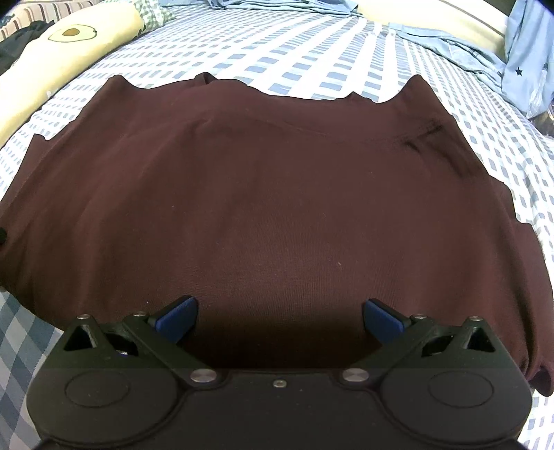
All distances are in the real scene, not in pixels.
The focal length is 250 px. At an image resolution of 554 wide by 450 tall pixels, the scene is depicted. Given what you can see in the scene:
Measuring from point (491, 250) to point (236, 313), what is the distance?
8.26 inches

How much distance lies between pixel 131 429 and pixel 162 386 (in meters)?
0.015

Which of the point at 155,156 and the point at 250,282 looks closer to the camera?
the point at 250,282

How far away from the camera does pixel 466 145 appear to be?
0.186m

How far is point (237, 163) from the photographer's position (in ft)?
0.682

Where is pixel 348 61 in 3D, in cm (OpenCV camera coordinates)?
(13.0, -34.8, 41.0)

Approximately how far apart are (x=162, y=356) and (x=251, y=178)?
0.531 feet

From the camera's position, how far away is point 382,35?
0.599m

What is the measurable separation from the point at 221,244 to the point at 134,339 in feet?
0.346

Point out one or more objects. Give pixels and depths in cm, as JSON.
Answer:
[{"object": "blue-and-white checked bed sheet", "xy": [284, 52], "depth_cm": 40.7}, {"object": "dark maroon garment", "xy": [263, 194], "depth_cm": 19.4}]

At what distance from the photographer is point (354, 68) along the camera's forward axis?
1.282 ft

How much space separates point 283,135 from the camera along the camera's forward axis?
0.775 ft

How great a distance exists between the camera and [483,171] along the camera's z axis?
0.184 metres

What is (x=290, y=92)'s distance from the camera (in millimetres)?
319

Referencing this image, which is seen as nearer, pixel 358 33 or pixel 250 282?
pixel 250 282

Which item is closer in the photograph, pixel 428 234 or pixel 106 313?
pixel 106 313

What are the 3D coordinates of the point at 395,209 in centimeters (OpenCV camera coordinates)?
(9.5, -2.4, 20.0)

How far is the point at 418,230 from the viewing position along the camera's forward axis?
0.622ft
